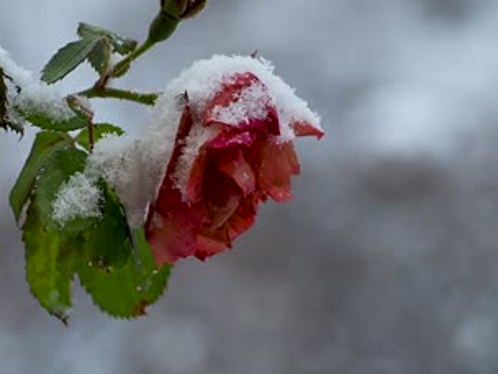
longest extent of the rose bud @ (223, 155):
5.8 centimetres
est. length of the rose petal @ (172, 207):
4.4 centimetres
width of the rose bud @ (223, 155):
3.9 centimetres
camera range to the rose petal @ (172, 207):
41.4 centimetres
